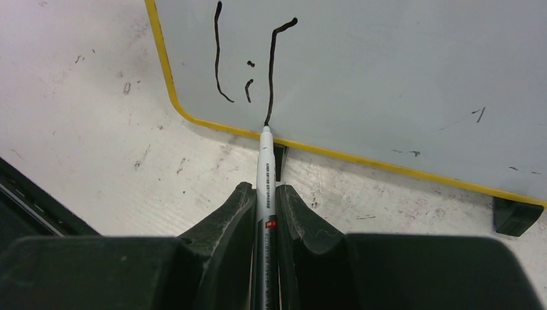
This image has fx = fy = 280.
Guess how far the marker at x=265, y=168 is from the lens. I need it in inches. 5.9 inches
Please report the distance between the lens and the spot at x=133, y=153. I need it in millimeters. 230 millimeters
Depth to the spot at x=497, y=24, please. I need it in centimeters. 11.7 centimeters
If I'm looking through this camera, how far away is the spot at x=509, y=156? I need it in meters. 0.156 meters
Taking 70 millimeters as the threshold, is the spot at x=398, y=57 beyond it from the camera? yes
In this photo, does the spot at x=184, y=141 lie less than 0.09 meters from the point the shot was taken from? no
